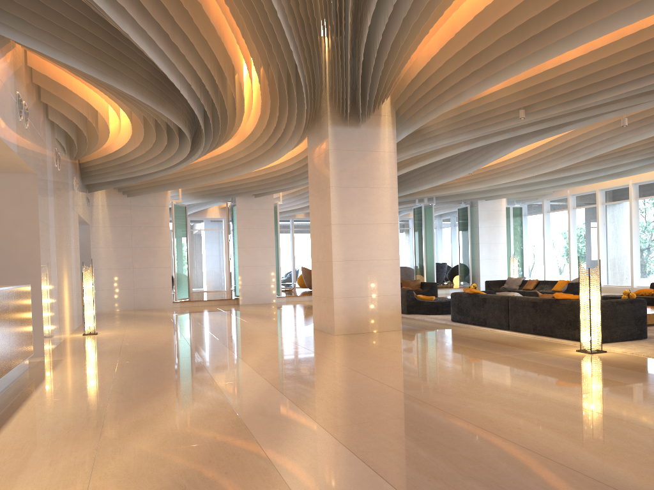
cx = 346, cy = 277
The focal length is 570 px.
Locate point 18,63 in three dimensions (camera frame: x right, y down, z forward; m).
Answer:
(-4.05, -2.65, 7.00)

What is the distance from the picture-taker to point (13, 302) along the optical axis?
20.4 feet

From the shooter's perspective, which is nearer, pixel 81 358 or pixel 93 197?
pixel 81 358

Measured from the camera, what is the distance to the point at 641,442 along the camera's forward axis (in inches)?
139

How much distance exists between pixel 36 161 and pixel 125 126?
436 cm

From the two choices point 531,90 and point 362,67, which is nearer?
point 531,90

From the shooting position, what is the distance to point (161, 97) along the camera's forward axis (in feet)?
26.8

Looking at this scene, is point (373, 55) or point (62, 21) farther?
point (373, 55)

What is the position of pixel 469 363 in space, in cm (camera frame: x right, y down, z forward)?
(140, 99, 647)

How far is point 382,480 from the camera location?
9.98 ft

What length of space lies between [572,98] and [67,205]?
9.56 metres

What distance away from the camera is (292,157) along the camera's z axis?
1411 centimetres

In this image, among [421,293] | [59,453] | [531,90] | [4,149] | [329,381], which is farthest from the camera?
[421,293]

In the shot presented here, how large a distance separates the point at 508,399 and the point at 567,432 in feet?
3.20

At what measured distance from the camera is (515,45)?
21.6 feet

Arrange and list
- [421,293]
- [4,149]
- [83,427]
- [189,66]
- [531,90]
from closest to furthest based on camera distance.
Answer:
[83,427] < [4,149] < [189,66] < [531,90] < [421,293]

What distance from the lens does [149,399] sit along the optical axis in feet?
16.9

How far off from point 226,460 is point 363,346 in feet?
15.6

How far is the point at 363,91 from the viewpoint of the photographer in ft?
31.8

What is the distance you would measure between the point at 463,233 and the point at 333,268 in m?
13.8

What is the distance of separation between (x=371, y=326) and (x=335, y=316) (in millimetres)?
678

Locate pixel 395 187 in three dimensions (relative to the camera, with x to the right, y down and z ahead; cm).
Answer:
(85, -158, 990)

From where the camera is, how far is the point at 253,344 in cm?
867
